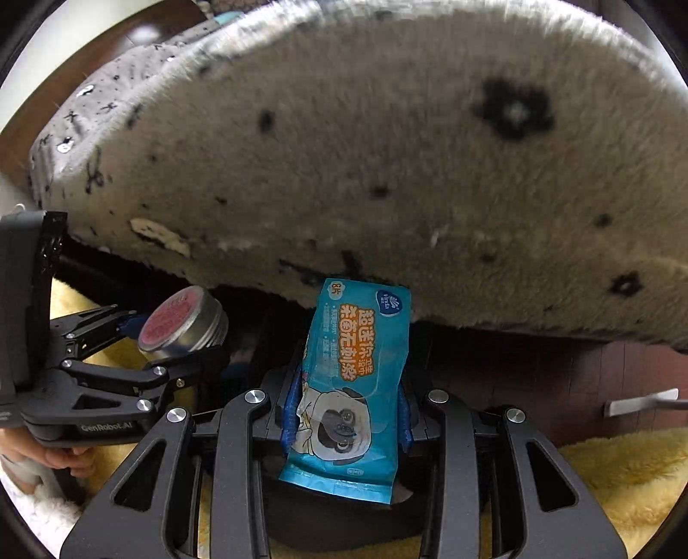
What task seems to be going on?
Picking up or moving a blue packet
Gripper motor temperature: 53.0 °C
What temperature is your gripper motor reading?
53.0 °C
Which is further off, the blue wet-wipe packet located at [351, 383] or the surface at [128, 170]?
surface at [128, 170]
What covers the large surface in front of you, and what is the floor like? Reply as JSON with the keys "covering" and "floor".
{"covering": "fuzzy grey fabric with dark flower patterns", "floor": "dark reddish-brown"}
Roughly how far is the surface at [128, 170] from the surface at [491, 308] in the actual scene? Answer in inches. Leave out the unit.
11.6
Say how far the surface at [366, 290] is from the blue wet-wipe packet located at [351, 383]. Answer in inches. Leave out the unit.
1.6
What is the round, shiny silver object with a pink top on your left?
A small metallic container
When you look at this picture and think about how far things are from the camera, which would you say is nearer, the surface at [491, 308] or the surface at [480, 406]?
surface at [491, 308]
